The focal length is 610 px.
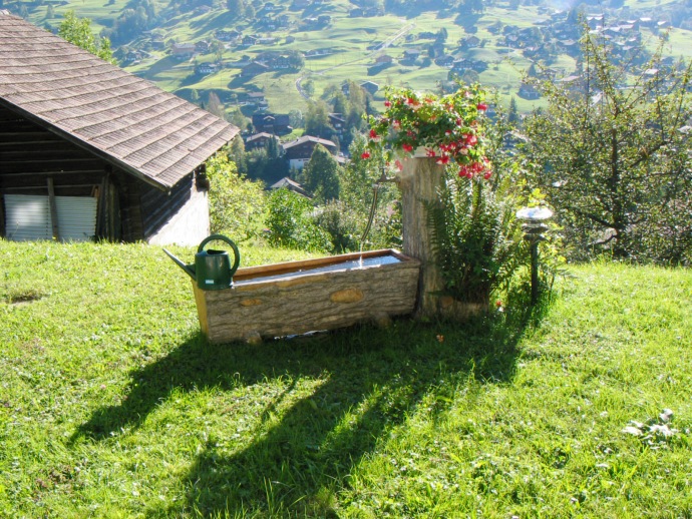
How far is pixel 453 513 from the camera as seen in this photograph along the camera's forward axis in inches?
133

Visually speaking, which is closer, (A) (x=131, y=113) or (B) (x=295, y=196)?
(A) (x=131, y=113)

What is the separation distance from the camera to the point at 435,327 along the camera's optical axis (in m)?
5.67

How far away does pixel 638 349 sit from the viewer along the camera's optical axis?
525 centimetres

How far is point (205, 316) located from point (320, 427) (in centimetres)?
163

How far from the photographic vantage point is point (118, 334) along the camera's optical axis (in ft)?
18.2

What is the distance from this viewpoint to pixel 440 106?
513 centimetres

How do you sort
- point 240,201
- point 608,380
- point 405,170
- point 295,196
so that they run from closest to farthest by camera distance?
point 608,380
point 405,170
point 295,196
point 240,201

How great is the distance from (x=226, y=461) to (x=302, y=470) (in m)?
0.49

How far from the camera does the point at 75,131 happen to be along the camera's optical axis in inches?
377

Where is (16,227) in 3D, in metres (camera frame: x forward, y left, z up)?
(11.22, 6.02, 0.58)

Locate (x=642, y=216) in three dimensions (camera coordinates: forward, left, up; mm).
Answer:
(11852, -5719, 822)

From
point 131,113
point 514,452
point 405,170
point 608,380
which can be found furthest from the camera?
point 131,113

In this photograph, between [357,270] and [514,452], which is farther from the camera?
[357,270]

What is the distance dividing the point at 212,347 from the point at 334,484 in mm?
2041

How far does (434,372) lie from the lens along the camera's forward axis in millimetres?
4910

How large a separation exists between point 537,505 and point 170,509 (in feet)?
6.74

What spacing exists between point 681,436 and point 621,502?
864 millimetres

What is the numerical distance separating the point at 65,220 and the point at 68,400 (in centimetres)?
744

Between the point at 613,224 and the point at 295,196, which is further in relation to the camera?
the point at 295,196

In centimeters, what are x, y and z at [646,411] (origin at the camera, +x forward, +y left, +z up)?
(427, -209, -106)

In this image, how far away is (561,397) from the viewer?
14.7 ft

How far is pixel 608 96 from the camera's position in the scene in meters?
12.8
